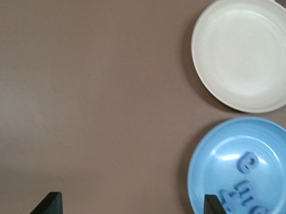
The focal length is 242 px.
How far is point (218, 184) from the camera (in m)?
0.376
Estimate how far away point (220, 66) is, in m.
0.398
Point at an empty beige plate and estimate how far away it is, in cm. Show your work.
Position in the image: (249, 53)
Edges: (215, 1), (285, 104)
Apparent size = sqrt((285 - 215)^2 + (104 - 1)^2) = 125 px
Real size: about 20.2 cm
Distance = focal length * real size / apparent size = 242 * 20.2 / 125 = 39.1 cm
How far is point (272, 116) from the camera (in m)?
0.403
